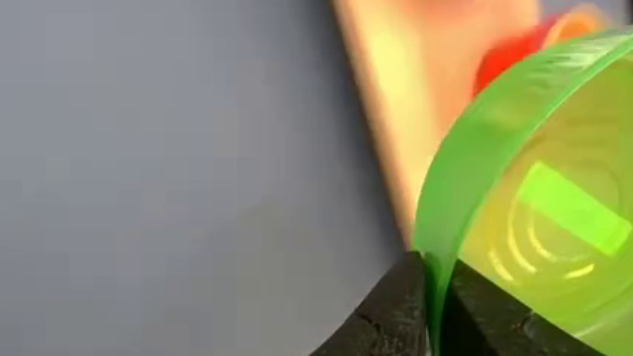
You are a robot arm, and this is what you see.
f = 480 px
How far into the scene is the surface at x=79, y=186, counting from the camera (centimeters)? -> 22.3 centimeters.
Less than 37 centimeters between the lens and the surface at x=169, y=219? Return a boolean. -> True
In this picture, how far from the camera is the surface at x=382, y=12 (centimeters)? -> 27.4 centimeters.
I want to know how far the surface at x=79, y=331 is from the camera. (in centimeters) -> 22.4 centimeters.
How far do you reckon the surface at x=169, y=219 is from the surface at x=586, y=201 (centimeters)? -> 18.8 centimeters.
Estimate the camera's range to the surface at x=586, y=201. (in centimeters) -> 13.3 centimeters.
